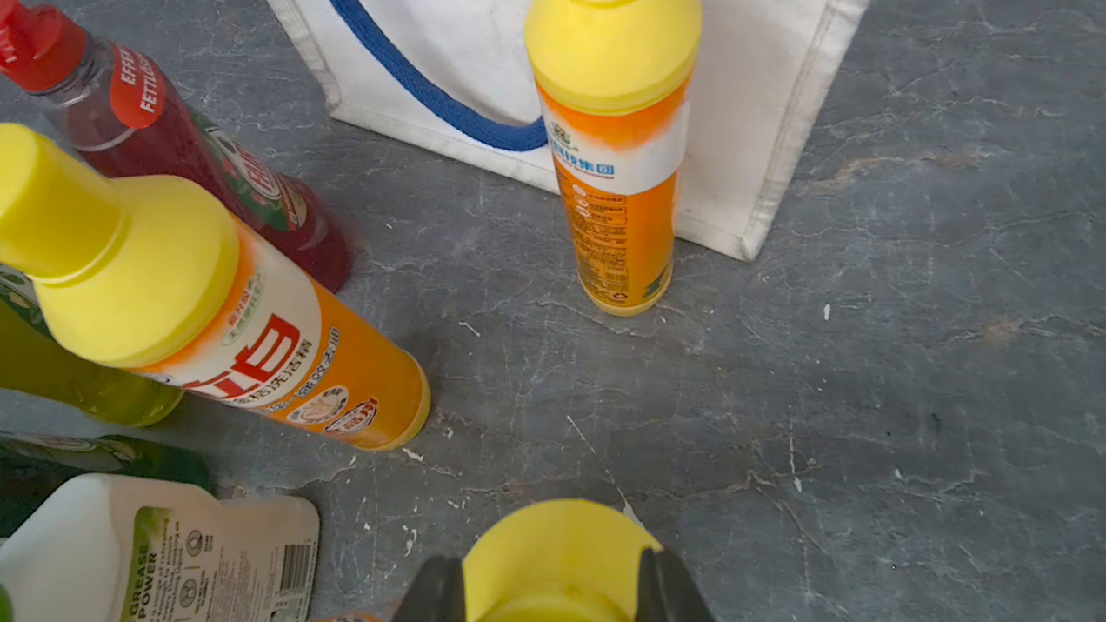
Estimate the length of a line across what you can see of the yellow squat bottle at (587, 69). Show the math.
Real span ~ 4.7 cm
Endpoints: (531, 63), (688, 82)
Span in the image = sqrt((688 - 531)**2 + (82 - 63)**2) = 158 px
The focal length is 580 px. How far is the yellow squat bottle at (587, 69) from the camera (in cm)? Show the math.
Distance = focal length * real span / span in the image = 580 * 4.7 / 158 = 17.3 cm
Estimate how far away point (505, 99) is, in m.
0.334
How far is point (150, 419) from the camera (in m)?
0.349
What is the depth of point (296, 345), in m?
0.204
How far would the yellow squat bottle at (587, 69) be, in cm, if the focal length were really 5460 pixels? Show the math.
Distance = focal length * real span / span in the image = 5460 * 4.7 / 158 = 162.4 cm
